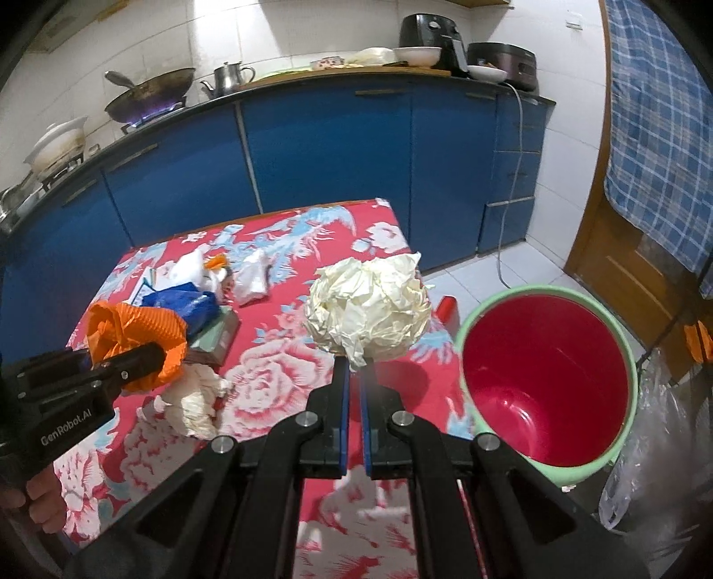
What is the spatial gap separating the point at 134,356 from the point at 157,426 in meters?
0.11

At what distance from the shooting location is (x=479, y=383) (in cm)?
41.9

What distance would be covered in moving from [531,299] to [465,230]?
811 millimetres

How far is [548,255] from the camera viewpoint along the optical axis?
114.3 cm

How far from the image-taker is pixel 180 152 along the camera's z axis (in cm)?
48.6

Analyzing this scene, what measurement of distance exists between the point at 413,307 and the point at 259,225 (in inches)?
14.81

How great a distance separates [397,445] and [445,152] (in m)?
0.91

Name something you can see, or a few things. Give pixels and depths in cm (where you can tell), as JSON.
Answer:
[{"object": "crumpled cream paper ball", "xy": [369, 307], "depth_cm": 10.7}, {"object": "clear plastic bag", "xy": [655, 445]}]

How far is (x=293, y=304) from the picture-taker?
0.913 ft

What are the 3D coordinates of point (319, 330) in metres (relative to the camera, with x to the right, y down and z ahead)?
(-0.015, 0.015, 0.117)

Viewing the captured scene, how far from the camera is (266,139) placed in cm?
56.3

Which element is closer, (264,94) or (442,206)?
(264,94)

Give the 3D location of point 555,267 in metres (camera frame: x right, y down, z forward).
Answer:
(1.004, -0.139, 1.097)

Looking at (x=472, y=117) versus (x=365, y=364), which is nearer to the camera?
(x=365, y=364)

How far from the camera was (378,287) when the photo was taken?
0.11 meters

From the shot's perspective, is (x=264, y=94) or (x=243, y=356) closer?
(x=243, y=356)

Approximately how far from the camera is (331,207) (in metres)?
0.43

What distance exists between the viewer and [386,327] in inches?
4.33
